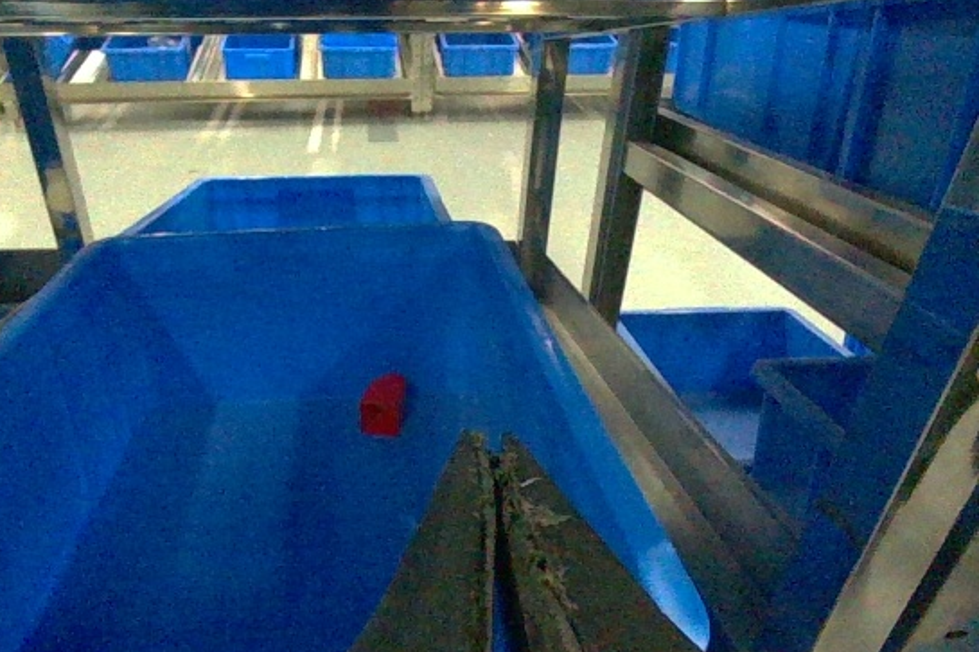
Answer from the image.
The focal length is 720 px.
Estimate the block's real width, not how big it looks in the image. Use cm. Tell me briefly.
For the block, the width is 4.0 centimetres.
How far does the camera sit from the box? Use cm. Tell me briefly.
The estimated depth of the box from the camera is 46.0 centimetres.
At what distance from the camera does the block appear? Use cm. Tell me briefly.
Looking through the camera, the block is about 60.6 centimetres away.
